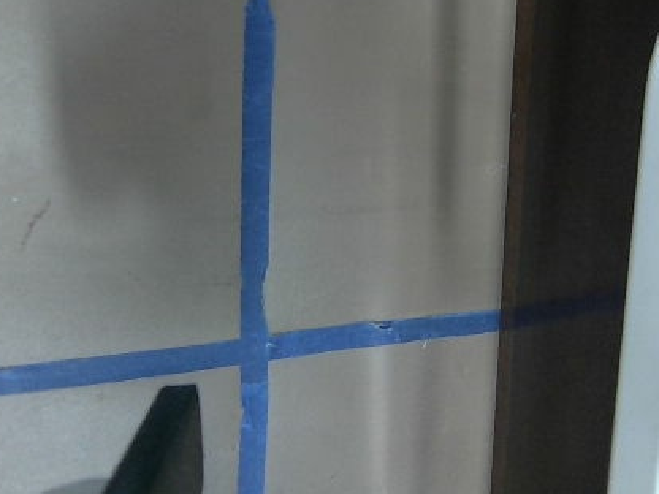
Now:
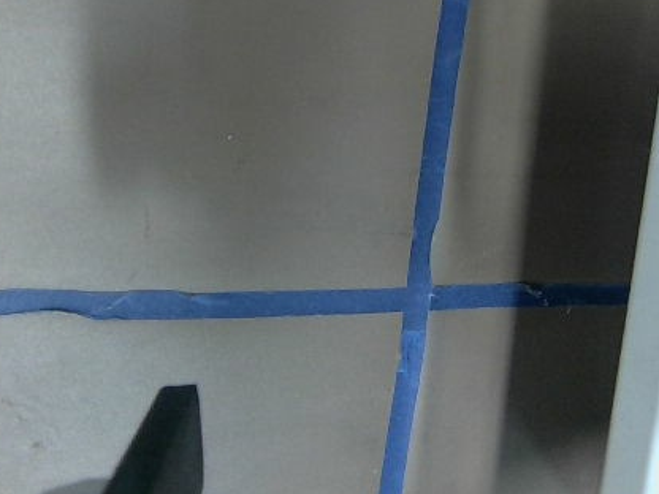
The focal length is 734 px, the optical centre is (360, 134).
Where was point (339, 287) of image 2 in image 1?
[164, 346]
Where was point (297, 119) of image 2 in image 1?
[92, 173]
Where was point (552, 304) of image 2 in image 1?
[405, 340]
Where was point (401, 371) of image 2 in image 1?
[245, 426]
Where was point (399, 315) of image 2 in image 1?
[236, 369]
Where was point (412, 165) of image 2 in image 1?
[231, 211]
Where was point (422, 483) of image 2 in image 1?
out of view
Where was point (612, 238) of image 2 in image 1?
[463, 266]
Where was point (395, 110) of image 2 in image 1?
[204, 154]
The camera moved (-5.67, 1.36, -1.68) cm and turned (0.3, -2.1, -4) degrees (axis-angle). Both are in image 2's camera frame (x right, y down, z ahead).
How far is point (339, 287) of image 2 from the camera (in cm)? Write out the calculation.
Same point in image 1: (164, 346)
Lens distortion: small
With the camera's turn undone = (164, 346) rotated by (-0.3, 2.1, 4) degrees = (178, 335)
Disparity in x = 178 - 339 = -161 px
Pixels from centre = 178 - 360 = -182 px
Depth = (focal length · move right - pixels from centre · move ahead) / disparity = (734 · (-5.67) - (-182) · (-1.68)) / (-161) = (-4161.78 - 305.76) / (-161) = -4467.54 / (-161) = 27.7 cm
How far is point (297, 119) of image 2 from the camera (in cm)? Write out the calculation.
Same point in image 1: (92, 173)
Lens distortion: small
With the camera's turn undone = (92, 173) rotated by (-0.3, 2.1, 4) degrees = (120, 159)
Disparity in x = 120 - 297 = -177 px
Pixels from centre = 120 - 360 = -240 px
Depth = (focal length · move right - pixels from centre · move ahead) / disparity = (734 · (-5.67) - (-240) · (-1.68)) / (-177) = (-4161.78 - 403.2) / (-177) = -4564.98 / (-177) = 25.8 cm
